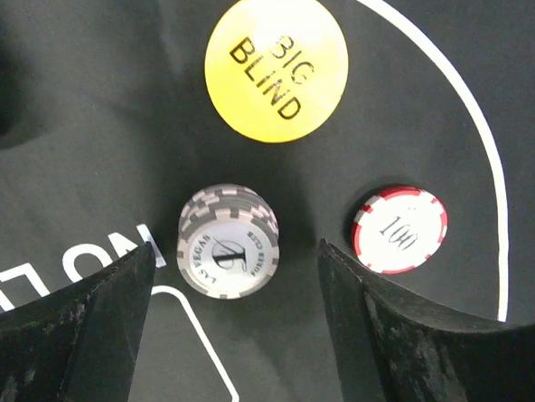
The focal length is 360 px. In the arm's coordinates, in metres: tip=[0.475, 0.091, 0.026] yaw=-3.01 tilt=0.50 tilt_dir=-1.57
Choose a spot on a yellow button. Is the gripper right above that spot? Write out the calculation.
Yellow button: pixel (276, 65)
Going straight down, the gripper lands at: (235, 252)
Gap right in the image: about 0.016 m
Gap up in the image: about 0.073 m
Image right, in the arm's axes = (cos(yaw), sin(yaw)) = (cos(-3.01), sin(-3.01)) = (-0.991, -0.131)
Image up, in the arm's axes = (-sin(yaw), cos(yaw)) = (0.131, -0.991)
Move = gap right * image right + gap up * image up = 0.016 * (-0.991, -0.131) + 0.073 * (0.131, -0.991) = (-0.006, -0.074) m
New position = tip + move = (0.475, 0.091) + (-0.006, -0.074) = (0.469, 0.017) m
Distance to move = sqrt((-0.006)^2 + (-0.074)^2) = 0.074 m
Lined up (within 0.02 m)? 0.074 >= 0.02, so no
